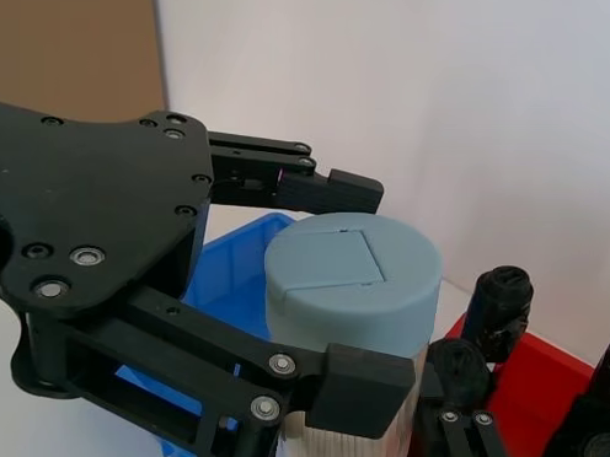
pixel of the jar: (354,310)
